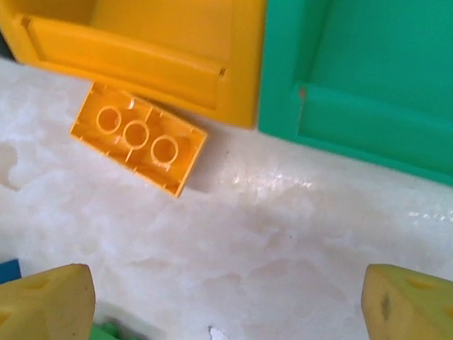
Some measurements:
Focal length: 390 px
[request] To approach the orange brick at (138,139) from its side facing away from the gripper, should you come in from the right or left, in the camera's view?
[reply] left
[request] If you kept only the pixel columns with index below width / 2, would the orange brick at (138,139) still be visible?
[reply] yes
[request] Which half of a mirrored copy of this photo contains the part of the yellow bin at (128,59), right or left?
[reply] right
